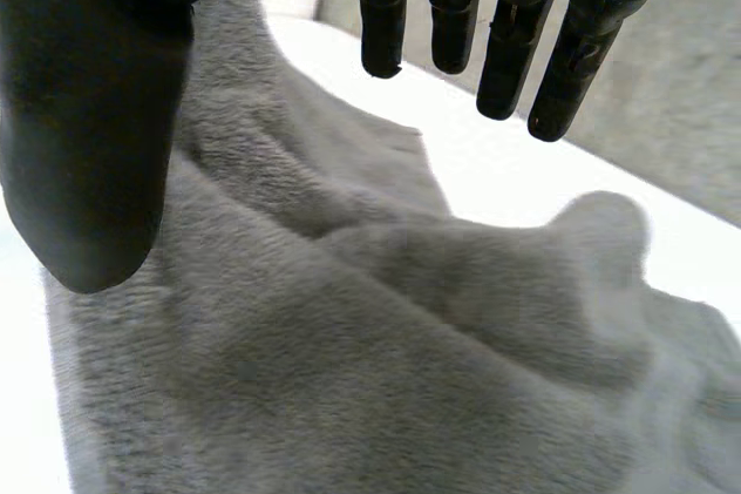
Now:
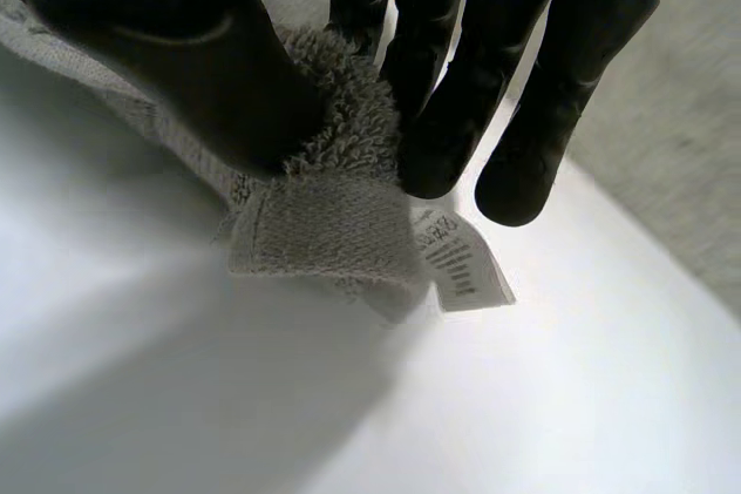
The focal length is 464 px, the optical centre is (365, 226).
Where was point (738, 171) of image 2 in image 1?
out of view
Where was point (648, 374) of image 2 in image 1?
out of view
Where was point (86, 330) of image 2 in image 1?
out of view
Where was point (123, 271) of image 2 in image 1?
out of view
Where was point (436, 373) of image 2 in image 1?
out of view
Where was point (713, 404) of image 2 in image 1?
out of view
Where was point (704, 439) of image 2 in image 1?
out of view
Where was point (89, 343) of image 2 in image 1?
out of view
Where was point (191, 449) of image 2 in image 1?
out of view
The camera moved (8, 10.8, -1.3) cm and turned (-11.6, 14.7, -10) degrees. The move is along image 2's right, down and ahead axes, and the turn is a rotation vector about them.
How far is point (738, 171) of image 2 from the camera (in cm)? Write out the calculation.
In image 1: out of view, so can't triangulate
Depth ≈ 53.7 cm
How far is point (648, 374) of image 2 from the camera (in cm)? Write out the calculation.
In image 1: out of view, so can't triangulate
Depth ≈ 32.1 cm
